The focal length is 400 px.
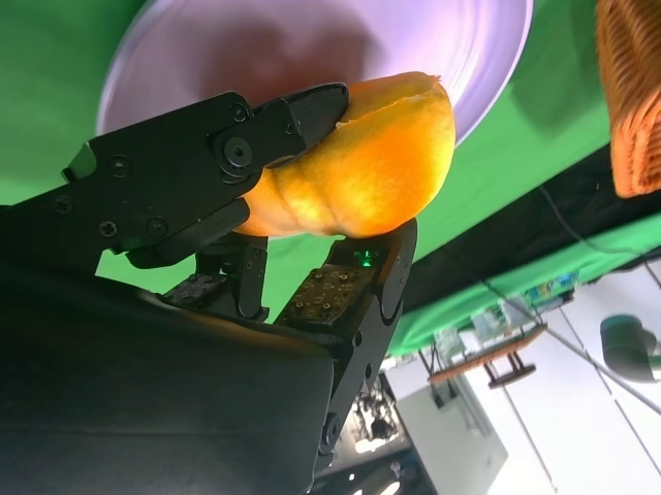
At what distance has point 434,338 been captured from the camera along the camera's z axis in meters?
0.81

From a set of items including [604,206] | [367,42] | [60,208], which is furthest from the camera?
[604,206]

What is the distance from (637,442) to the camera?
4.626 feet

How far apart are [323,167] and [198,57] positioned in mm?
67

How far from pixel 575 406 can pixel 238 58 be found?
71.32 inches

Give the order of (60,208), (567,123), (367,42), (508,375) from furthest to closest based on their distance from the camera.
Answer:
(508,375), (567,123), (367,42), (60,208)

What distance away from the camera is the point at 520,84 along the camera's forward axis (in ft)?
0.81

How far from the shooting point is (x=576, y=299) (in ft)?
5.01

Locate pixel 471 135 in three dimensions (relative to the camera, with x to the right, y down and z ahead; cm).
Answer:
(9.6, -7.8, 28.2)

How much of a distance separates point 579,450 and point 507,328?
3.758 feet

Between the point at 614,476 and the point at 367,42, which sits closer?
the point at 367,42

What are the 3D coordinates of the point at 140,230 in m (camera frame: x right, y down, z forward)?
(-0.034, -0.003, 0.070)

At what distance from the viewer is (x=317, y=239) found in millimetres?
323

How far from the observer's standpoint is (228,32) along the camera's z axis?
0.14m

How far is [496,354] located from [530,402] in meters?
0.97

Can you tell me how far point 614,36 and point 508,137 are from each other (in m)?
0.11

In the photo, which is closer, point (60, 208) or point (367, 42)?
point (60, 208)

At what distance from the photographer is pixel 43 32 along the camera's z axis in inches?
4.63

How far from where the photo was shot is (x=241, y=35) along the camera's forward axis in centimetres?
13.8

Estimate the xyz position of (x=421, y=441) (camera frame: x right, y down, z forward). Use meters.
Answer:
(0.217, 0.495, 1.004)

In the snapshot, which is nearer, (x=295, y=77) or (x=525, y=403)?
(x=295, y=77)

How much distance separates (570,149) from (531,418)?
5.077 feet

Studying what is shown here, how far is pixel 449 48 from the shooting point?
18.1 centimetres
